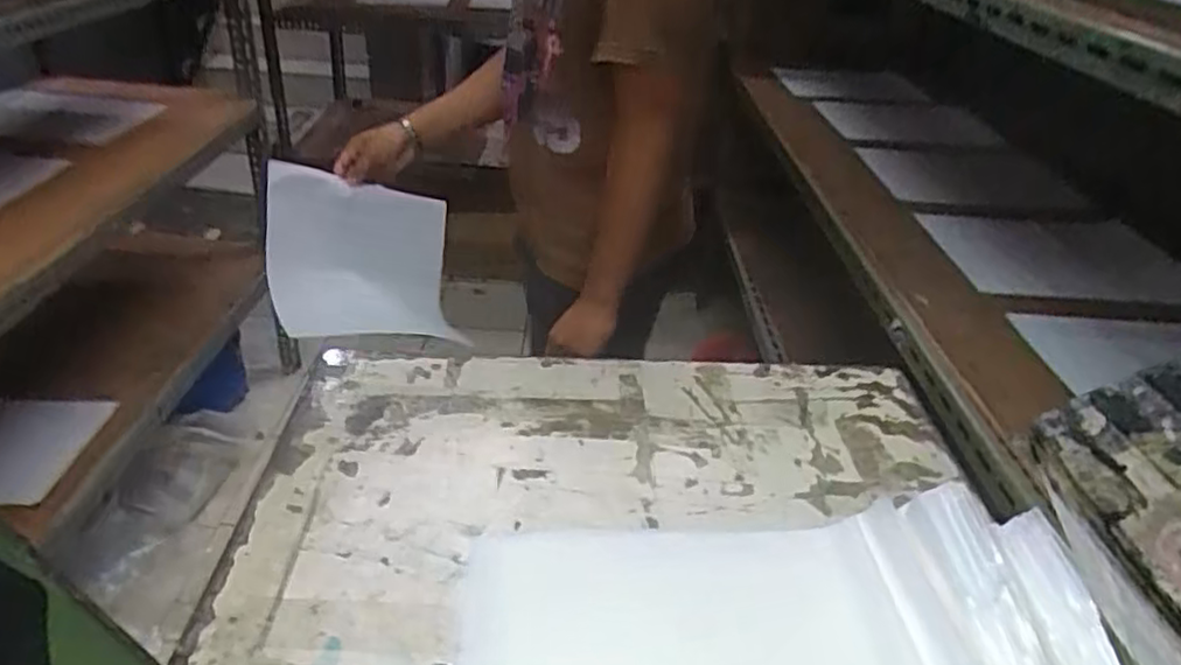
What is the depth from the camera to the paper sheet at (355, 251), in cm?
120.5
